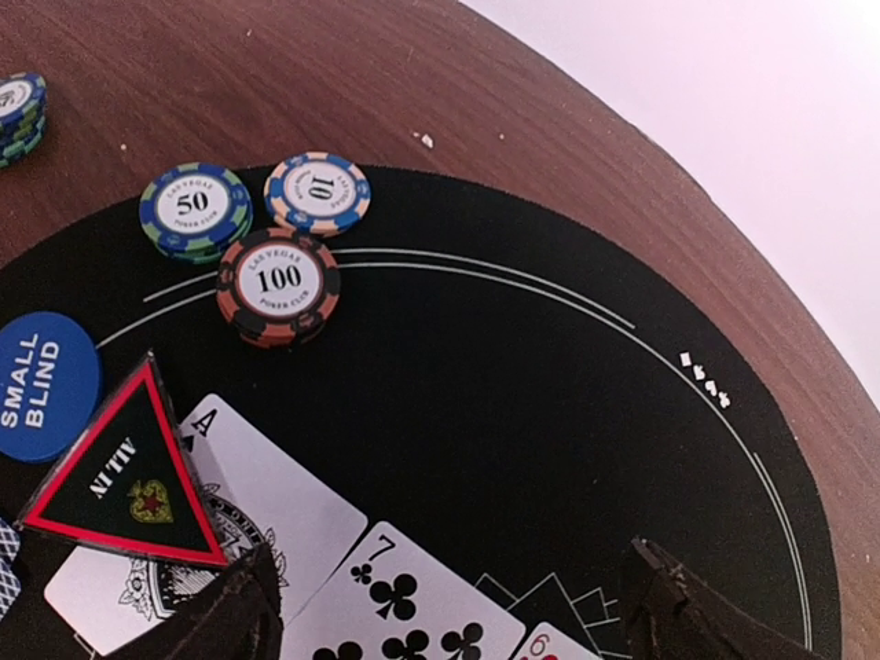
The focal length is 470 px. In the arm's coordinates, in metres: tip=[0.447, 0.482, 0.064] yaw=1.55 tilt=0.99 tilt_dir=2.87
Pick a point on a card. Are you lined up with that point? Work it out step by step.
Card: pixel (392, 604)
Spot straight below the gripper: (407, 575)
Offset right in the image ≈ -0.005 m
Offset up in the image ≈ -0.009 m
Image right, in the arm's axes = (cos(yaw), sin(yaw)) = (cos(1.55), sin(1.55)) = (0.021, 1.000)
Image up, in the arm's axes = (-sin(yaw), cos(yaw)) = (-1.000, 0.021)
Move = offset right · image right + offset up · image up = -0.005 · (0.021, 1.000) + (-0.009) · (-1.000, 0.021) = (0.009, -0.005) m
New position = tip + move = (0.447, 0.482) + (0.009, -0.005) = (0.456, 0.477) m
Distance to move = √(0.009² + (-0.005)²) = 0.010 m
Lined up (within 0.02 m)? 0.010 < 0.02, so yes
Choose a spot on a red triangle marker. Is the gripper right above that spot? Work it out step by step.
Red triangle marker: pixel (120, 494)
Spot straight below the gripper: (407, 575)
Offset right in the image ≈ -0.083 m
Offset up in the image ≈ 0.012 m
Image right, in the arm's axes = (cos(yaw), sin(yaw)) = (cos(1.55), sin(1.55)) = (0.021, 1.000)
Image up, in the arm's axes = (-sin(yaw), cos(yaw)) = (-1.000, 0.021)
Move = offset right · image right + offset up · image up = -0.083 · (0.021, 1.000) + 0.012 · (-1.000, 0.021) = (-0.014, -0.083) m
New position = tip + move = (0.447, 0.482) + (-0.014, -0.083) = (0.433, 0.399) m
Distance to move = √((-0.014)² + (-0.083)²) = 0.084 m
Lined up (within 0.02 m)? 0.084 ≥ 0.02, so no
